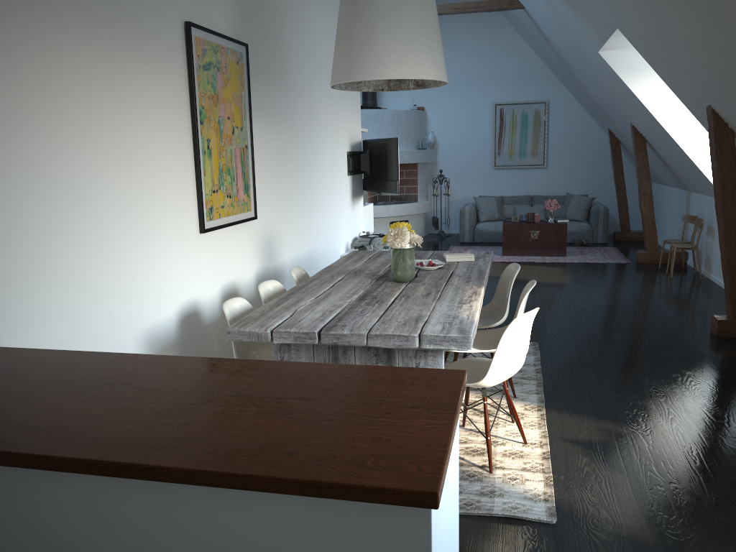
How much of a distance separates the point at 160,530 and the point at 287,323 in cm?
161

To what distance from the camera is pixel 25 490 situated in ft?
5.00

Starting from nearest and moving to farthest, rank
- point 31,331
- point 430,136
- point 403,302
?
point 31,331
point 403,302
point 430,136

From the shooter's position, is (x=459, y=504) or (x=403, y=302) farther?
(x=403, y=302)

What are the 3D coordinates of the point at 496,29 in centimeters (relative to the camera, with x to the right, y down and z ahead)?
(230, -443, 1144)

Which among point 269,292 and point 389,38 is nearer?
point 389,38

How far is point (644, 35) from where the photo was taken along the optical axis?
510cm

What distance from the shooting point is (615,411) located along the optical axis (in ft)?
12.6

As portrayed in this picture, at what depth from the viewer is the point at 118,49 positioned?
296cm

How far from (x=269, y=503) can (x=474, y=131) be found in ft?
36.6

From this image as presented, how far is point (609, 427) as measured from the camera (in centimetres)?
362

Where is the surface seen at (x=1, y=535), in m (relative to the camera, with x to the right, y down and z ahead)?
(-0.90, 0.64, 1.57)

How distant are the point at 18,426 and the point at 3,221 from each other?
1.03 metres

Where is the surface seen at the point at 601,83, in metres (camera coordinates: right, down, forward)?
(2.98, -2.47, 8.15)

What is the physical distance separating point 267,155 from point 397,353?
2330 mm

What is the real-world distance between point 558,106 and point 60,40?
1023 centimetres

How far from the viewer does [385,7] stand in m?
3.41

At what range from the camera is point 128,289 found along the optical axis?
10.1ft

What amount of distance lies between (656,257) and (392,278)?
5.93m

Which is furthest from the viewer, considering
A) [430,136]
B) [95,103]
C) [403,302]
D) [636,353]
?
[430,136]

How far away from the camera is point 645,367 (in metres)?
4.57

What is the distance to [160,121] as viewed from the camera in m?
3.32

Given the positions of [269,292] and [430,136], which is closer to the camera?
[269,292]
